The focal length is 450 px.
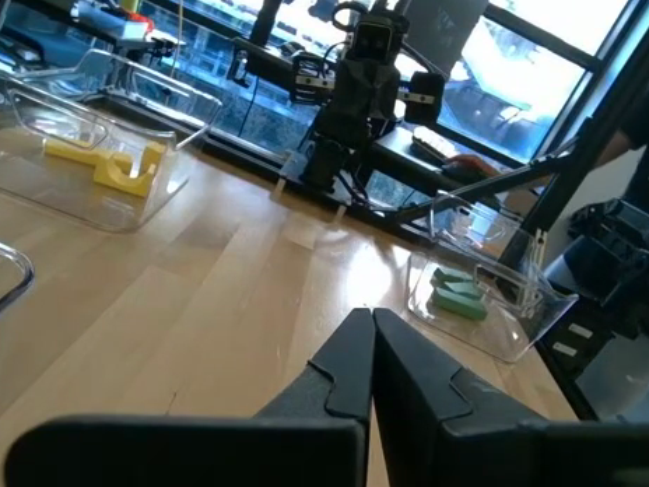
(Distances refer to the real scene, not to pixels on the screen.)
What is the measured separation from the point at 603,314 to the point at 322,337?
0.648 m

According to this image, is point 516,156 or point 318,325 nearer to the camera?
point 318,325

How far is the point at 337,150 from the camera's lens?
2.405 feet

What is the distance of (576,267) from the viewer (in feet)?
3.050

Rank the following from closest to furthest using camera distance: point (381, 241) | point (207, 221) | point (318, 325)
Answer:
1. point (318, 325)
2. point (207, 221)
3. point (381, 241)

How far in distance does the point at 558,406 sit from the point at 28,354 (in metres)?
0.520

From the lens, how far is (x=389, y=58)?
0.577 meters

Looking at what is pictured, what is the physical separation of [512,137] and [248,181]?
3481 mm

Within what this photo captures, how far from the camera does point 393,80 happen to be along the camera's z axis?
22.81 inches

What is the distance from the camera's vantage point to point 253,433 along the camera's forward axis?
0.035 meters

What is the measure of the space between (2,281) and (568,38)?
3.980m

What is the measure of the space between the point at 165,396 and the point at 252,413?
0.194 ft

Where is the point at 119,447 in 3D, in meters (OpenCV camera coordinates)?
(-0.016, 0.016, 0.035)

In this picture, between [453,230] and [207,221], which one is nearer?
[207,221]

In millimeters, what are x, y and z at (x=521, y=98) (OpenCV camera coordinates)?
(1561, -1149, 3569)

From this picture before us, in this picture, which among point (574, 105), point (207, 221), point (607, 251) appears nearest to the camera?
point (207, 221)

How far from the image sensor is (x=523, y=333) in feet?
2.012

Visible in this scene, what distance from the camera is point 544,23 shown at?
3318mm

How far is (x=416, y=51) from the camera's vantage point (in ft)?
3.649

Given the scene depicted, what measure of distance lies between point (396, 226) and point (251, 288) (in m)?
0.393

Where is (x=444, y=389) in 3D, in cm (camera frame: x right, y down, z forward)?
(1.8, 2.2, 6.6)

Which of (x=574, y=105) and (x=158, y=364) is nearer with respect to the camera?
(x=158, y=364)

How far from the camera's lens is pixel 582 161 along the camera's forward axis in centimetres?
70.7
